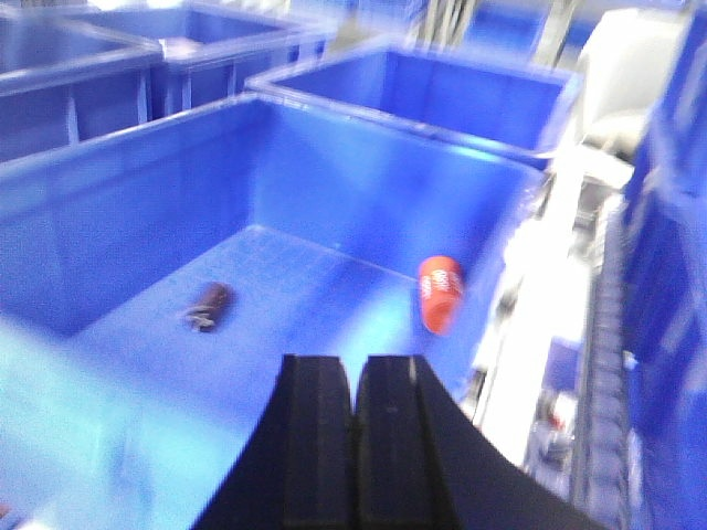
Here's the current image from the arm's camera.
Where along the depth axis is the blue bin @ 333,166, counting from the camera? 590 mm
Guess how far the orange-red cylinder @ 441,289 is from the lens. 523 mm
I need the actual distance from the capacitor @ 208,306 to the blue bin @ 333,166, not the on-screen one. 202 mm
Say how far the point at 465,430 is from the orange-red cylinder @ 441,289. 443 mm
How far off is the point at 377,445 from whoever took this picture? 83 mm
